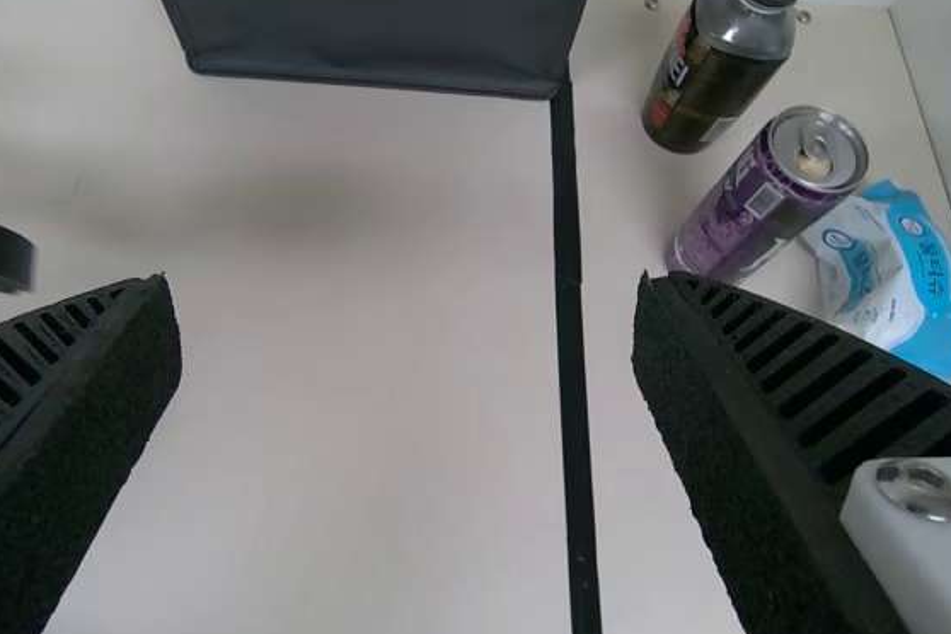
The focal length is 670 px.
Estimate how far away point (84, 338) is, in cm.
9.2
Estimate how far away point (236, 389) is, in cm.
42.7
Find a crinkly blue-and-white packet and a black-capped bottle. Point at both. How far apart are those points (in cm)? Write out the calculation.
Crinkly blue-and-white packet: pixel (897, 278), depth ≈ 41.6 cm
Black-capped bottle: pixel (723, 55), depth ≈ 43.0 cm
Gap in the image plane ≈ 17.7 cm
Depth gap = 43.0 − 41.6 = 1.4 cm
Straight-line distance = √(gap in the image plane² + depth gap²) = √(17.7² + 1.4²) = 17.8 cm
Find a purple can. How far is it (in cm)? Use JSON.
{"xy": [760, 201], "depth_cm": 37.1}
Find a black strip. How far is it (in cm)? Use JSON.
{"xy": [570, 268], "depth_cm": 48.1}
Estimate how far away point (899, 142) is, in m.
0.557
